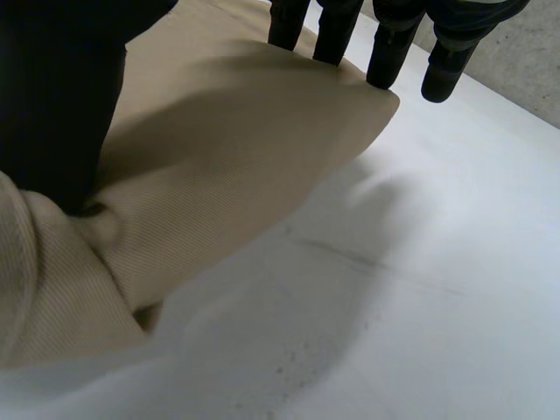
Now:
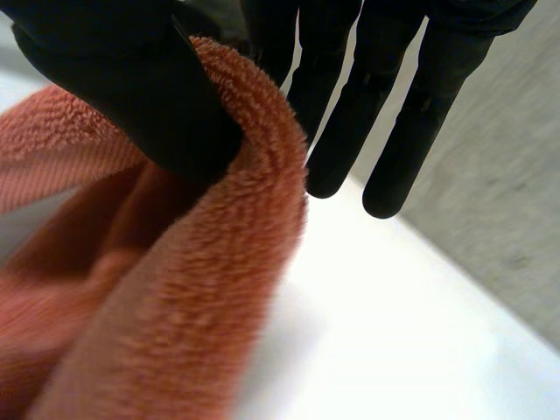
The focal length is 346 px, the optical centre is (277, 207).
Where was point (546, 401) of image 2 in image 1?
out of view
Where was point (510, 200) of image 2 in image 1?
out of view
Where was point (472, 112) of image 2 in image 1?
out of view
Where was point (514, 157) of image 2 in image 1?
out of view
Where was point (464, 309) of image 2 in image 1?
[490, 119]
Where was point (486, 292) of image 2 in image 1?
[534, 115]
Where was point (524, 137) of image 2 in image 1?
out of view
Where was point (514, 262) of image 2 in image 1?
out of view
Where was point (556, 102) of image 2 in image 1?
out of view
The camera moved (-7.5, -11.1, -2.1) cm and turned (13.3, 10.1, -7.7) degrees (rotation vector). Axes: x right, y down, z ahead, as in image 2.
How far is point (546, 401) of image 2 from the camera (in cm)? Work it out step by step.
In image 1: out of view, so can't triangulate
Depth by eye ~ 36.6 cm
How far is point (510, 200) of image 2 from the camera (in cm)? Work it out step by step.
In image 1: out of view, so can't triangulate
Depth by eye ~ 56.3 cm
